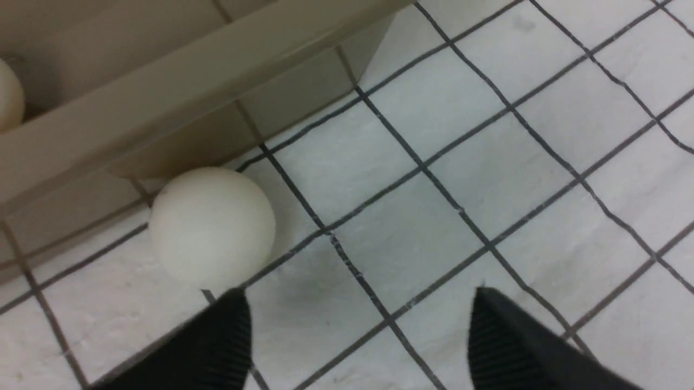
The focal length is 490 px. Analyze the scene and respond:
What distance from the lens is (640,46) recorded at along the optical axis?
0.226 meters

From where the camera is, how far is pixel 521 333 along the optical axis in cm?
9.1

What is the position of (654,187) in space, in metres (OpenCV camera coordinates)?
(0.123, -0.006, 0.199)

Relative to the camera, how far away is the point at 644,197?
0.645ft

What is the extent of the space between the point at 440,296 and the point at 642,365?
73 millimetres

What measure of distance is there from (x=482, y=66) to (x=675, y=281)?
0.376ft

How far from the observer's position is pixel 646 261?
0.611 feet

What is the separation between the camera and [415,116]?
0.205m

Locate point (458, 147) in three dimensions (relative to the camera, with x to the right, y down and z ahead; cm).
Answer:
(4.5, -2.2, 20.1)

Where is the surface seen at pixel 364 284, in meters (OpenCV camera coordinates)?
(0.006, 0.030, 0.177)

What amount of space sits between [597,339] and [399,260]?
0.074m

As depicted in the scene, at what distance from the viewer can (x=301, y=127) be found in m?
0.200

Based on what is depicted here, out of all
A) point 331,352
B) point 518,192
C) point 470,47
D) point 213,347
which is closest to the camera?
point 213,347

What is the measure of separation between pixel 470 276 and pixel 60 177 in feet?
0.447

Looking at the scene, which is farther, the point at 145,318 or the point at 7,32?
the point at 7,32

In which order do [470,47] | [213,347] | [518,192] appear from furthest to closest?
1. [470,47]
2. [518,192]
3. [213,347]

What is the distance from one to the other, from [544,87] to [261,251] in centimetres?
14.2

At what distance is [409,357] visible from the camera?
0.552 feet

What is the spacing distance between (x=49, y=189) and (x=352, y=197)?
0.113m

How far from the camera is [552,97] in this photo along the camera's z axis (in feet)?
0.697

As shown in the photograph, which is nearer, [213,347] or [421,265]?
[213,347]

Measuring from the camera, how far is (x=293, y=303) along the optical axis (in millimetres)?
173

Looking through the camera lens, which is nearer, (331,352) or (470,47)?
(331,352)
